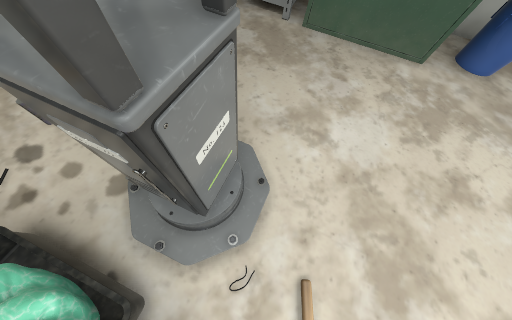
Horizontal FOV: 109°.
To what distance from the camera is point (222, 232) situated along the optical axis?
1.540 ft

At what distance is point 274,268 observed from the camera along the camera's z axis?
0.481 meters

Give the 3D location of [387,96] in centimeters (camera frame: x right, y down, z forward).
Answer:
(59.9, -28.9, 83.6)

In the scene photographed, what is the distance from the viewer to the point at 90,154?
23.17 inches

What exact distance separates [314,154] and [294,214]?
0.232 meters

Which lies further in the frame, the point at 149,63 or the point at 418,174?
the point at 418,174

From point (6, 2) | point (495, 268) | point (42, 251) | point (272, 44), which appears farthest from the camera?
point (272, 44)

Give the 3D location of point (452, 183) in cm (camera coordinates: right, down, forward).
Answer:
(69.3, 8.3, 64.7)

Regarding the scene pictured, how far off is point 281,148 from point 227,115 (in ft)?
1.351

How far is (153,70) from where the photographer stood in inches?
5.23

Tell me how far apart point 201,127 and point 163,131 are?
0.062 metres

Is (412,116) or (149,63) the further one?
(412,116)

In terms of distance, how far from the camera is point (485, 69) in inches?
36.98

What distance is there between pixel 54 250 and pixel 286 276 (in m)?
0.565

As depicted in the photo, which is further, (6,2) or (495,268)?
(495,268)

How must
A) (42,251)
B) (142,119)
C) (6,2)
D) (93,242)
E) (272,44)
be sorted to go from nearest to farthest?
(6,2) → (142,119) → (42,251) → (93,242) → (272,44)

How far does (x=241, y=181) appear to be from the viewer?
0.478m

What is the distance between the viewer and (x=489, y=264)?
529 millimetres

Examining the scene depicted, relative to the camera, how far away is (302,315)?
0.431m

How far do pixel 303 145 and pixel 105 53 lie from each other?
24.87 inches

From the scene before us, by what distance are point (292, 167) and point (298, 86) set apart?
0.409 meters

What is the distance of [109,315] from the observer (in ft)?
1.343

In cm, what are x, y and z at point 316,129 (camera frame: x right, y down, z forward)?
(23.5, -11.8, 71.2)
